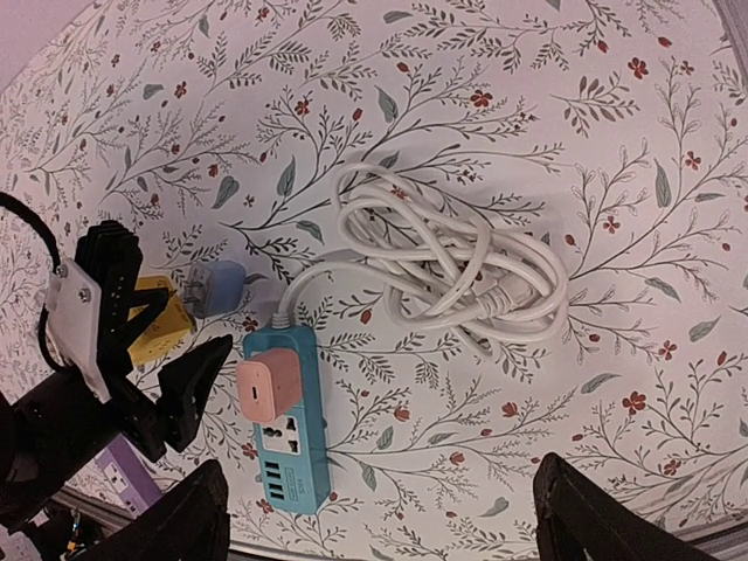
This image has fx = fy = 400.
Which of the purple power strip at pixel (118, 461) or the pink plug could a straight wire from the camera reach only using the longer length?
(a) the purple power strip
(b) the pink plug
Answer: a
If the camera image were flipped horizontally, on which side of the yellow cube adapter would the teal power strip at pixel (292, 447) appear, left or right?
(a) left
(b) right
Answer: a
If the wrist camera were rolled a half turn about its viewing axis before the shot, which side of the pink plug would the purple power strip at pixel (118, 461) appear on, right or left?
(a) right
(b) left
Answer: a
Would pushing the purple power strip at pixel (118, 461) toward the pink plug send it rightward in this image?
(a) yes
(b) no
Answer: a
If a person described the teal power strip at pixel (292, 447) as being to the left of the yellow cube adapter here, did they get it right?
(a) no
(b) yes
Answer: a
